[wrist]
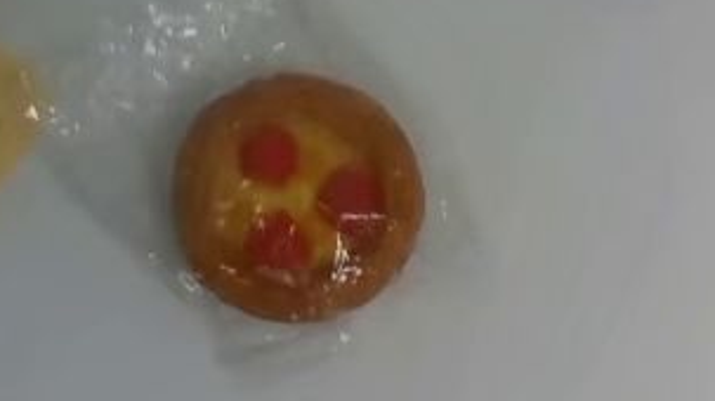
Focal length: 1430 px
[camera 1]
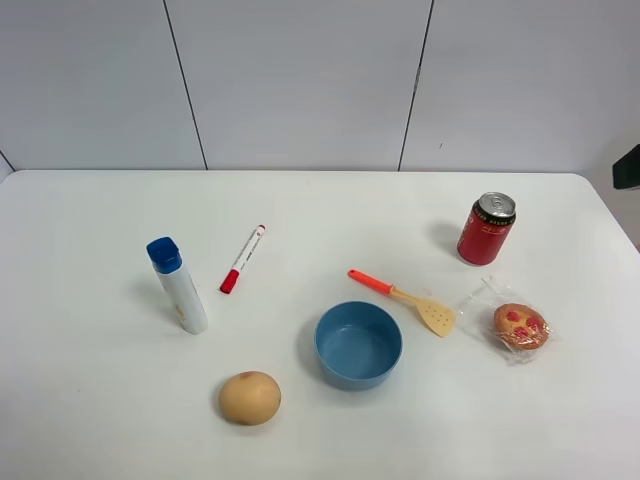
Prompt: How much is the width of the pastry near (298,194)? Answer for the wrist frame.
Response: 7.1 cm

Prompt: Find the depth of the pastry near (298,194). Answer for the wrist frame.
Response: 41.1 cm

